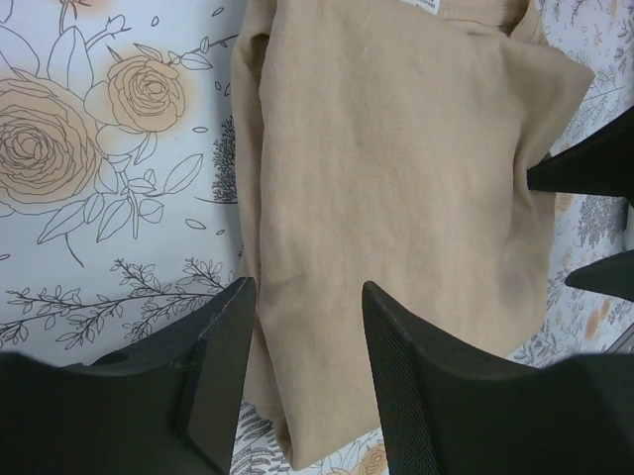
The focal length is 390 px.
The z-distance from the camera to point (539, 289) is 27.5 cm.
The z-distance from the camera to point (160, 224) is 14.8 cm.
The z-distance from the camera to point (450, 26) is 18.9 cm.
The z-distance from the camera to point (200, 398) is 7.9 cm.
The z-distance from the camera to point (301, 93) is 14.0 cm.
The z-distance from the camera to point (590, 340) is 46.9 cm.
